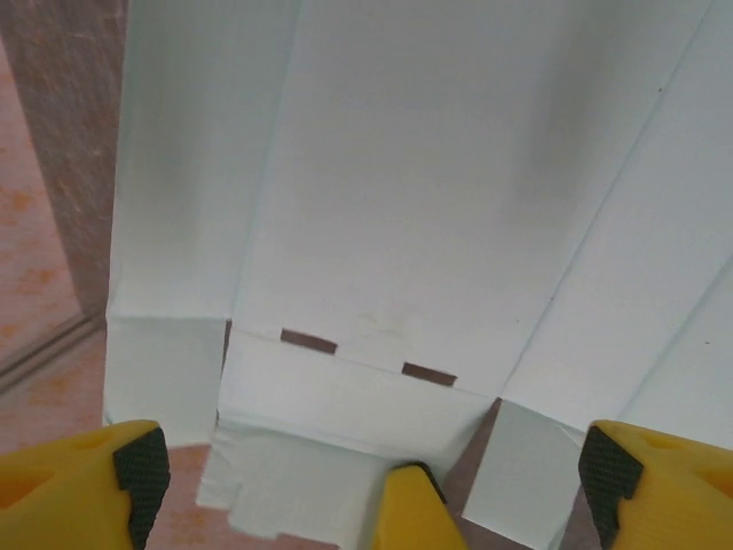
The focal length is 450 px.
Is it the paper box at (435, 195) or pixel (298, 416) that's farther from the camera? Pixel (298, 416) sits farther back.
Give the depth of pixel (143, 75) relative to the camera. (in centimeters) Pixel (143, 75) sits about 12.8 cm away.
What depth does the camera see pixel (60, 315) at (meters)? That's 0.658 m.
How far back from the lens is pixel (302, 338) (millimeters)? Around 165 mm.
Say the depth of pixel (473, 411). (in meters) The camera is 0.174 m from pixel (473, 411).
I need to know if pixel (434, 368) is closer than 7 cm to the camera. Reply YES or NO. NO
